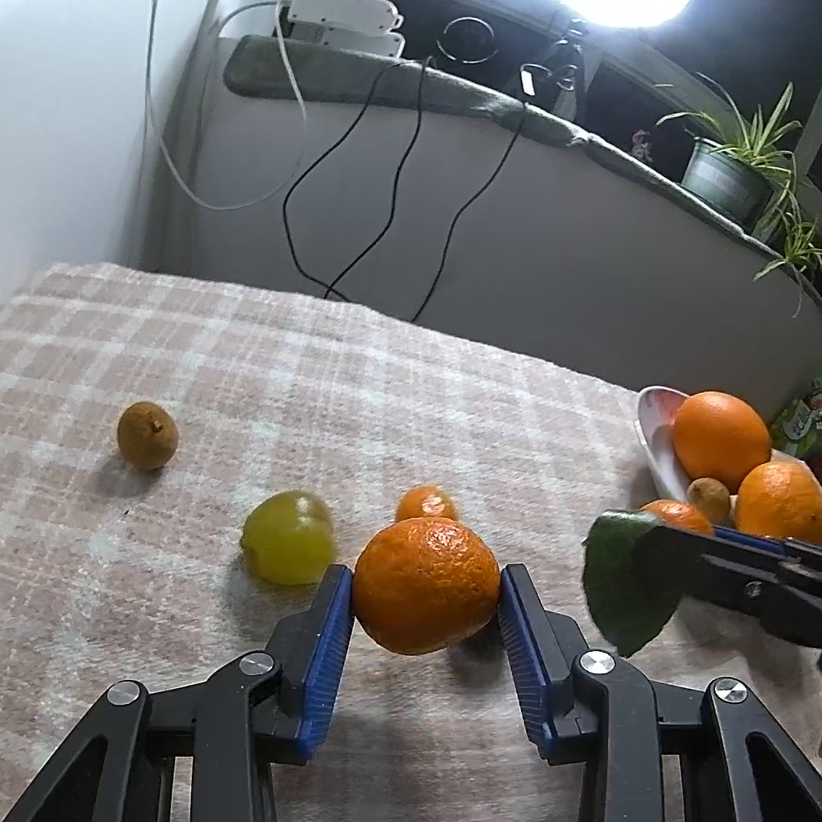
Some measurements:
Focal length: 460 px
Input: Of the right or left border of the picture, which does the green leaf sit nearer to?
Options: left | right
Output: right
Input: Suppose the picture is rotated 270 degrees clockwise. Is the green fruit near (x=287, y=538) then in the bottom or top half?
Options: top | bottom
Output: bottom
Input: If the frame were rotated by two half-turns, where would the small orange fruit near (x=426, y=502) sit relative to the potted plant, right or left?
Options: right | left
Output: left
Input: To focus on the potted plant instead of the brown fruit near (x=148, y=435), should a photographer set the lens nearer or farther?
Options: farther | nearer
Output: farther
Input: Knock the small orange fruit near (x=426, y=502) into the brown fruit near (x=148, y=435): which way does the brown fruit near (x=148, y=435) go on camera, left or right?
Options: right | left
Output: left
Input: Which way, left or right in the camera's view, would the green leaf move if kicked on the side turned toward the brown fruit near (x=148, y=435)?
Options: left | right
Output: right
